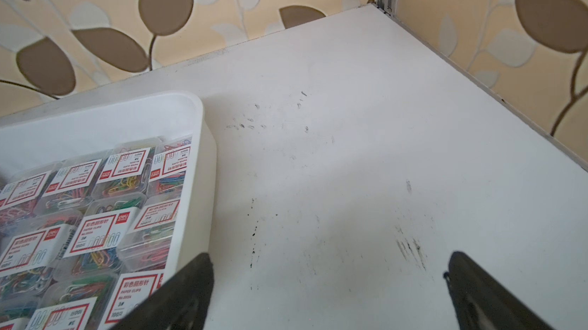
fingertips to the white storage box seen at (60, 141), forward component along the gripper's pointing direction only? Measure in mm.

171

What's the left-right separation from the fingertips to the white storage box seen at (60, 141)? Measure in mm. Use signs: + is left.

306

